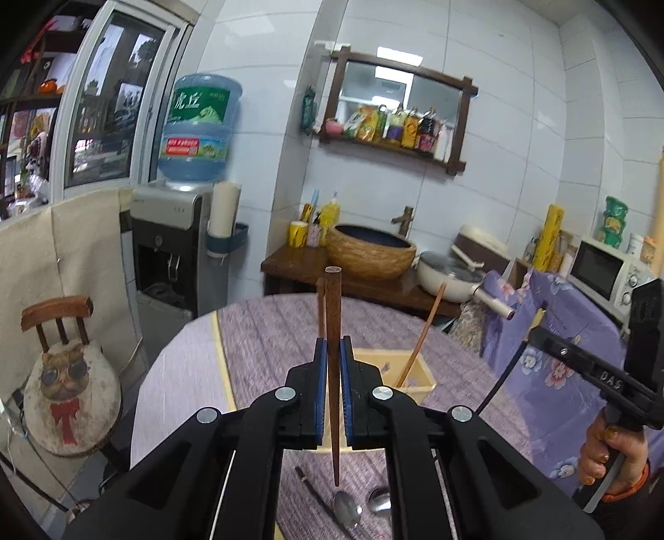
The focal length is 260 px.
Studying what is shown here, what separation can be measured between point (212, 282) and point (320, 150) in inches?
32.35

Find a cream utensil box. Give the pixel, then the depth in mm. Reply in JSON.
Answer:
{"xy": [415, 370], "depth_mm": 318}

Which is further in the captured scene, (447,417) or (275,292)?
(275,292)

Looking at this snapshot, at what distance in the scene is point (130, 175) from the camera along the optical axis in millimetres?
666

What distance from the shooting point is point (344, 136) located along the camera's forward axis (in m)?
1.061

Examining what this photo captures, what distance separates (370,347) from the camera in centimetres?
58.2

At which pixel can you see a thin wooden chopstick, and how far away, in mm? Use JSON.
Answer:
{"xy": [423, 332], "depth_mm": 329}

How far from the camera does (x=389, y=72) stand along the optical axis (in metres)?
0.964

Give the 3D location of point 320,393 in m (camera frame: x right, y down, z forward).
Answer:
(-0.004, 0.040, 0.082)

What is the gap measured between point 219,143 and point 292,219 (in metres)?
0.574

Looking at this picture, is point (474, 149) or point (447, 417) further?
point (474, 149)

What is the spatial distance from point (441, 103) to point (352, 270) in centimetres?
99.4

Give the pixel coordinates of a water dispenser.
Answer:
[174,245]

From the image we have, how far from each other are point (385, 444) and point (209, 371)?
426 mm

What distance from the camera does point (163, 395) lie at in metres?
0.318

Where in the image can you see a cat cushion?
(71,386)

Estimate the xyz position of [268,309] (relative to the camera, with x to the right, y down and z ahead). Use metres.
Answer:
(-0.165, 0.077, 0.639)

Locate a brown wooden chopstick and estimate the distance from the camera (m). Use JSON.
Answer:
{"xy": [332, 328], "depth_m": 0.118}

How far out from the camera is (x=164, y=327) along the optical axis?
82.7 centimetres

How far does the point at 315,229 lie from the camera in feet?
3.885

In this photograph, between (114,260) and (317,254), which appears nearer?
(114,260)

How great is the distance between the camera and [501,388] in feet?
1.613
